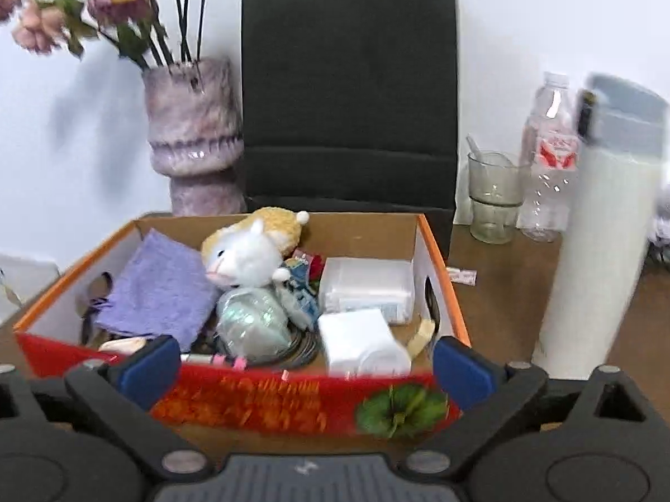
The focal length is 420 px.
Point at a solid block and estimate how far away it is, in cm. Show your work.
Pixel: (357, 342)
Edge pixels: (324, 348), (396, 340)
Apparent size = √((396 − 324)² + (348 − 340)²) = 72 px
Real size ≈ 5.6 cm
Depth = focal length × real size / apparent size = 420 × 5.6 / 72 = 32.7 cm
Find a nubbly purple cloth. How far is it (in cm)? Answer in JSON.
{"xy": [165, 292], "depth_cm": 37.0}
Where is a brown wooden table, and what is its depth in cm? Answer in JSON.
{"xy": [503, 286], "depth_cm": 41.9}
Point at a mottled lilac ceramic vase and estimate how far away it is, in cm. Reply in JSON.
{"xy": [194, 135], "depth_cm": 49.7}
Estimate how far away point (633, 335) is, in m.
0.32
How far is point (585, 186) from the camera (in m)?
0.22
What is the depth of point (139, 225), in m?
0.46
